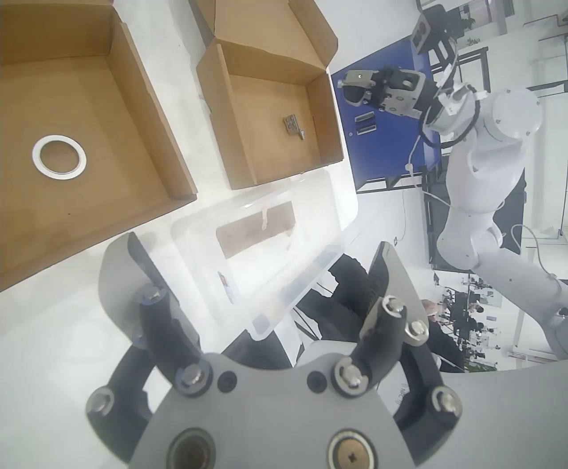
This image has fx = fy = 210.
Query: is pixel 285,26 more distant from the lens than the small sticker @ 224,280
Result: yes
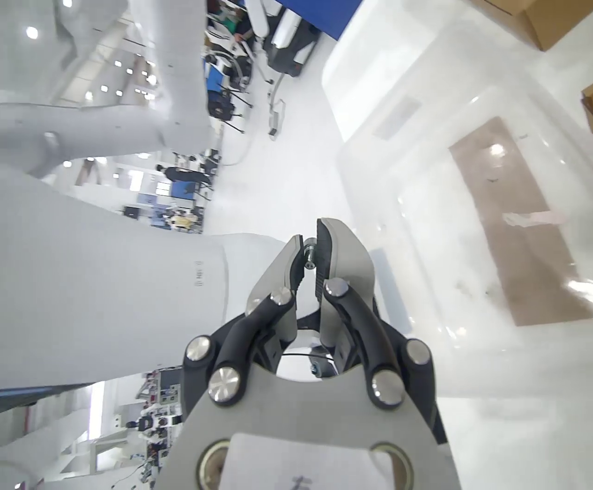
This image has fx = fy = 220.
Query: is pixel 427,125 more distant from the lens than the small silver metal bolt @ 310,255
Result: yes
